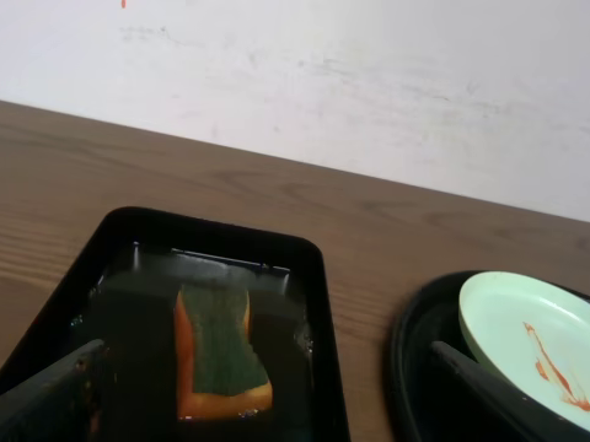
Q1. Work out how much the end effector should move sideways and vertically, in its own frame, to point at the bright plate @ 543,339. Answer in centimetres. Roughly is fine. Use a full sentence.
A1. The in-plane displacement from the gripper axis to the bright plate @ 543,339 amounts to 26 cm to the right and 19 cm down.

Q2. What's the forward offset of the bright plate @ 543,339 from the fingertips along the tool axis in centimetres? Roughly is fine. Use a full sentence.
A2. The approach depth from the fingertips to the bright plate is about 21 cm.

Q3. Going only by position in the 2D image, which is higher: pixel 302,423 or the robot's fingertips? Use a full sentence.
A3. In the 2D image, the robot's fingertips appear higher than pixel 302,423.

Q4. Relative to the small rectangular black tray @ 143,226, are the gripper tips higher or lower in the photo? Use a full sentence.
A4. In the photo, the gripper tips appear lower than the small rectangular black tray @ 143,226.

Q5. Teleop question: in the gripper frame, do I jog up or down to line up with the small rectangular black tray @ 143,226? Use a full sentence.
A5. In the gripper's own frame, the vertical direction toward the small rectangular black tray @ 143,226 is down.

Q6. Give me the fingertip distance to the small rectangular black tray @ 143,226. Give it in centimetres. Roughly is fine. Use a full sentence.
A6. Distance from the claw tips to the small rectangular black tray @ 143,226 is estimated at 28 cm.

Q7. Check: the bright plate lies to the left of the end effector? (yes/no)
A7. no

